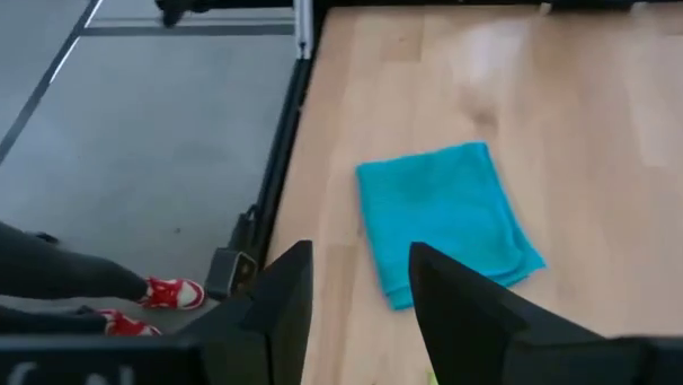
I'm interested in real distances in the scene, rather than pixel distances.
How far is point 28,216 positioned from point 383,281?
167.6 centimetres

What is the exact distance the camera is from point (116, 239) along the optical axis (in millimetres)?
1332

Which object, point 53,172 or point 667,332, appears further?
point 53,172

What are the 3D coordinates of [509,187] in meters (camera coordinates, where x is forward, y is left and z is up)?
(0.390, -0.179, 0.005)

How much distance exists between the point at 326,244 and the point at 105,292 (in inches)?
34.61

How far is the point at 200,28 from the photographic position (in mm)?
1790

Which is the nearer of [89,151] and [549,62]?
[549,62]

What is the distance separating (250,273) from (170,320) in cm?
98.9

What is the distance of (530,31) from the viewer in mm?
482

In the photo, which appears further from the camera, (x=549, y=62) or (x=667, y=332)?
(x=549, y=62)

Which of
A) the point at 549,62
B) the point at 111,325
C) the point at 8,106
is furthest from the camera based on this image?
the point at 8,106

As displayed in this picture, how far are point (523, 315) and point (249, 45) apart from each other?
1.834 meters

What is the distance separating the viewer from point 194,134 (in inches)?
59.30

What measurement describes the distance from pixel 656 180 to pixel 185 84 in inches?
66.76

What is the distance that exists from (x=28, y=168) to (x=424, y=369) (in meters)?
1.886

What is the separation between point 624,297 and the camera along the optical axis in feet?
1.080

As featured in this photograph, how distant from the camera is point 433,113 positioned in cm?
44.6

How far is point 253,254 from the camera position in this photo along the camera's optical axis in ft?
1.286

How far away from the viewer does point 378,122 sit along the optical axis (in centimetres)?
45.1

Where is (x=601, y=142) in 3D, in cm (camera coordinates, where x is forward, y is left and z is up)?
(39.9, -28.2, 5.4)

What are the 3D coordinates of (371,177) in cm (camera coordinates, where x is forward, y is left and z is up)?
(41.2, -3.3, 1.6)

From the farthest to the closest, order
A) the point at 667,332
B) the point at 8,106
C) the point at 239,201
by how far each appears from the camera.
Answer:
the point at 8,106
the point at 239,201
the point at 667,332

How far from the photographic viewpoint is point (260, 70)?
1.623 m
